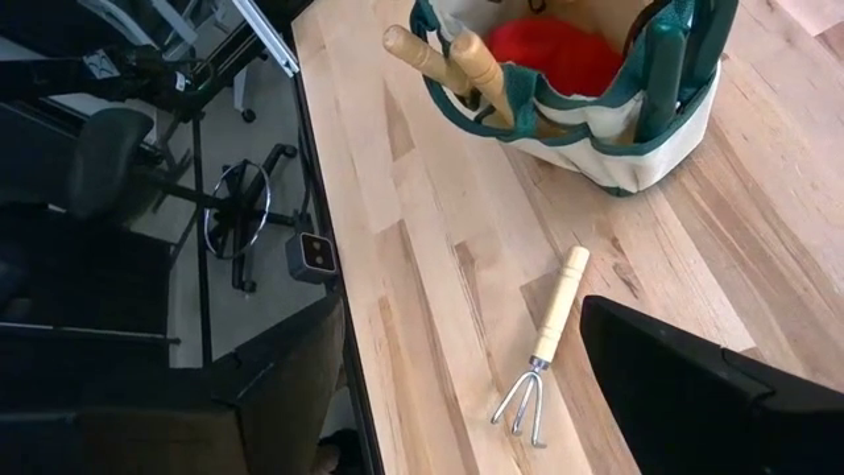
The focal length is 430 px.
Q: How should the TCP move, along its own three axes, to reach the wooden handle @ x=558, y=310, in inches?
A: right: 3.4; down: 4.4; forward: 7.5
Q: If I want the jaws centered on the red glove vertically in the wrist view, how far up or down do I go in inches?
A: up: 3.2
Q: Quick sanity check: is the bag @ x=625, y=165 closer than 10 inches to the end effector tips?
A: yes
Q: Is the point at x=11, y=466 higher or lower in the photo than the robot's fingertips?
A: lower
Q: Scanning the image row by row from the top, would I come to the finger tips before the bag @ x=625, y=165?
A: no
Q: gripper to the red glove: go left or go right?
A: right
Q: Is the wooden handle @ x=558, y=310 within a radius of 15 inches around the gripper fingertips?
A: yes
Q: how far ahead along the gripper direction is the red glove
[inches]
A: 10.3
